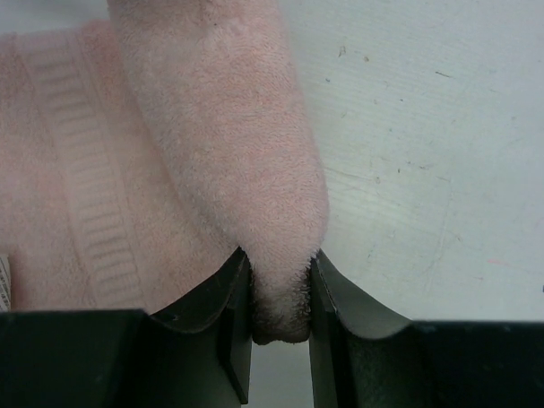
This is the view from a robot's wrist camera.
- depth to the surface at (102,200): 18 cm
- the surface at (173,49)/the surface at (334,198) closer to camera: The surface at (173,49)
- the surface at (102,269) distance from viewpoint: 18 cm
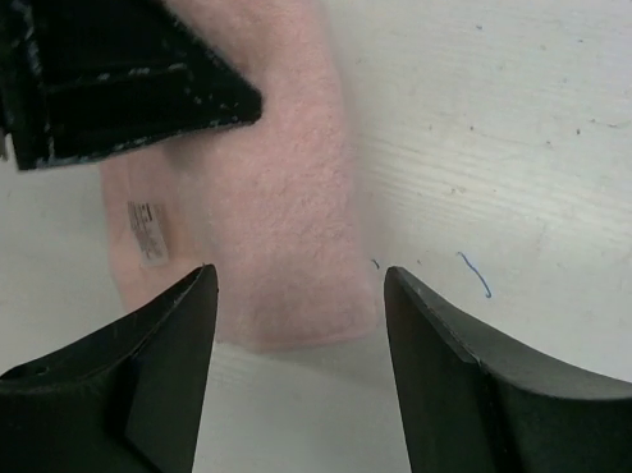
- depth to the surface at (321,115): 19 cm
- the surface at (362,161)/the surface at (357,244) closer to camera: The surface at (357,244)
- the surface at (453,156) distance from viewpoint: 23 cm
